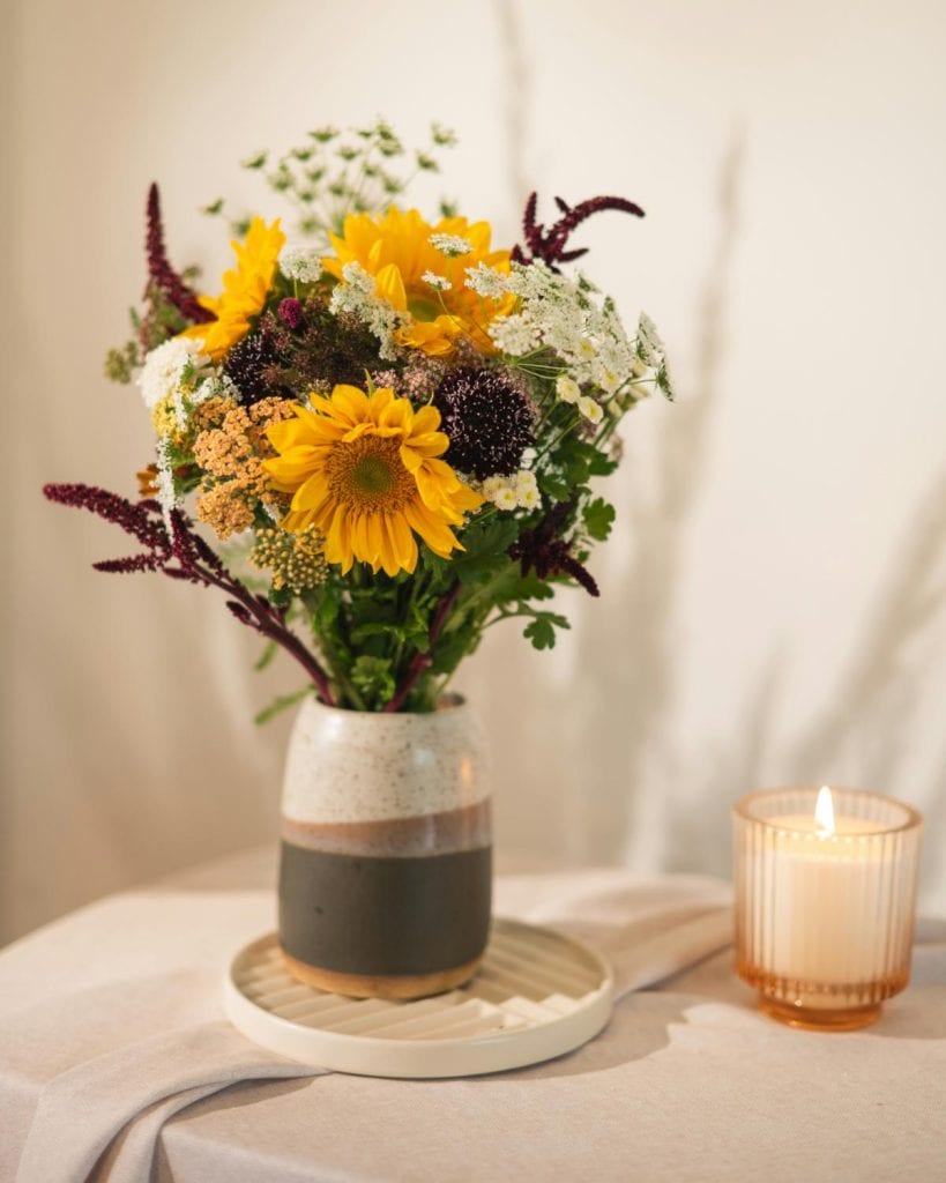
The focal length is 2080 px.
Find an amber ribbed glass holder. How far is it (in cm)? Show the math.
Location: (826, 902)
Opposite edges: (824, 791), (826, 1028)
Span in pixels = √((826 - 824)² + (1028 - 791)²) = 237 px
True span ≈ 11.3 cm
Distance from the camera = focal length × true span / span in pixels = 2080 × 11.3 / 237 = 99.2 cm
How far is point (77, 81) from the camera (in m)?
1.381
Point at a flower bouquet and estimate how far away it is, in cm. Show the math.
Location: (377, 495)
Opposite edges: (377, 974), (382, 121)
Span in pixels = √((382 - 377)² + (974 - 121)²) = 853 px
True span ≈ 38.4 cm
Distance from the camera = focal length × true span / span in pixels = 2080 × 38.4 / 853 = 93.6 cm
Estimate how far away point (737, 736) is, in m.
1.228
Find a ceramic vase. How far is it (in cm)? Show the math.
Location: (386, 852)
Opposite edges: (381, 996), (388, 715)
Span in pixels = √((388 - 381)² + (996 - 715)²) = 281 px
True span ≈ 13.3 cm
Distance from the camera = focal length × true span / span in pixels = 2080 × 13.3 / 281 = 98.4 cm
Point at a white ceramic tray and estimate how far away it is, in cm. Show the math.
Location: (440, 1029)
Opposite edges: (235, 1022), (610, 1001)
Span in pixels = √((610 - 235)² + (1022 - 1001)²) = 376 px
True span ≈ 17.6 cm
Distance from the camera = focal length × true span / span in pixels = 2080 × 17.6 / 376 = 97.4 cm
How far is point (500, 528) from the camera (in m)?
0.929
